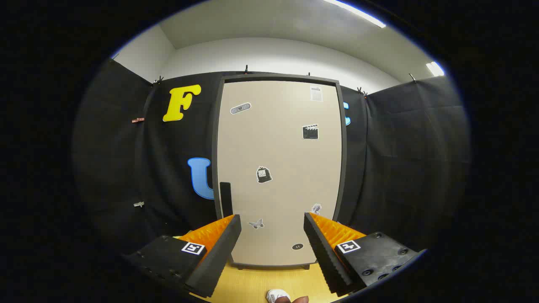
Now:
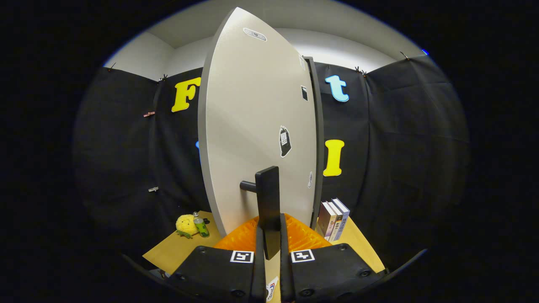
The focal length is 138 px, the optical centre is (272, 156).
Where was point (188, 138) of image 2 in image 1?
[180, 154]
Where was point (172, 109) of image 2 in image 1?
[164, 118]
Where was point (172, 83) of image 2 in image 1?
[167, 88]
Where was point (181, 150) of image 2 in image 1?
[170, 165]
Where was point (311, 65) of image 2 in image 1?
[338, 89]
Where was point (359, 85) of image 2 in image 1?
[359, 107]
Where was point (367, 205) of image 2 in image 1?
[361, 224]
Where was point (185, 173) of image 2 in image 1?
[174, 192]
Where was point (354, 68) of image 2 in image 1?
[356, 89]
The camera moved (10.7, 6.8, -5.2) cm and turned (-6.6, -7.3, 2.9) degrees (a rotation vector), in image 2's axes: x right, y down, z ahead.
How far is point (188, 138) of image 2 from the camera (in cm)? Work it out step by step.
Same point in image 1: (180, 154)
Lens distortion: too large to triangulate
Estimated depth ≈ 87.2 cm
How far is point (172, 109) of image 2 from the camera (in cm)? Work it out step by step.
Same point in image 1: (164, 118)
Lens distortion: too large to triangulate
Estimated depth ≈ 83.2 cm
